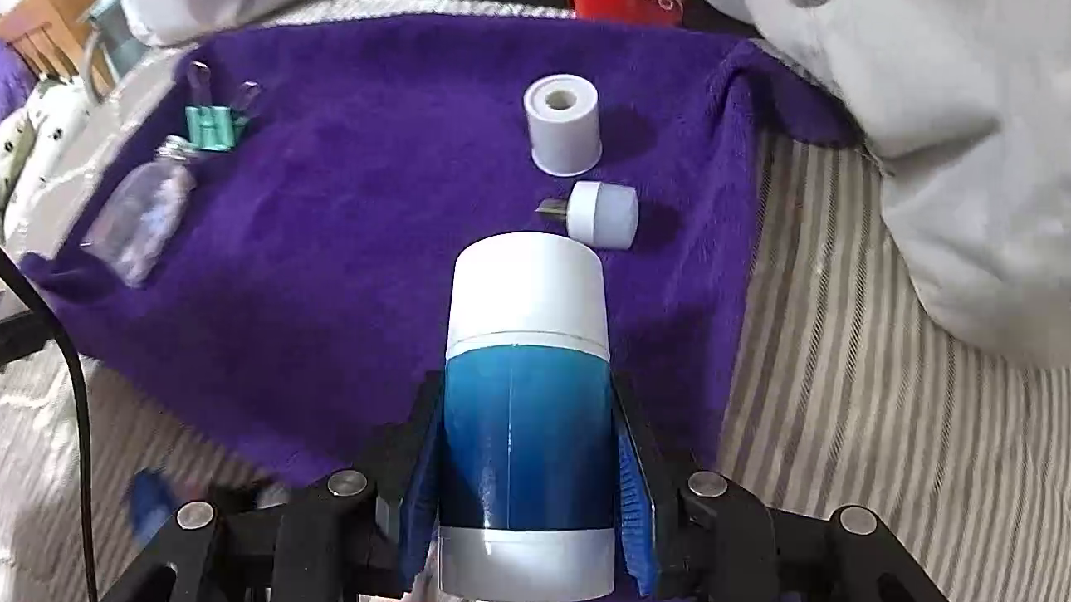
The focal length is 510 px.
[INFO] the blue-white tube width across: 3.2 cm
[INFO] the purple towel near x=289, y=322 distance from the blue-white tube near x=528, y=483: 14.4 cm
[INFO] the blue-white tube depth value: 8.4 cm
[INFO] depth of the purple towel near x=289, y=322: 19.0 cm
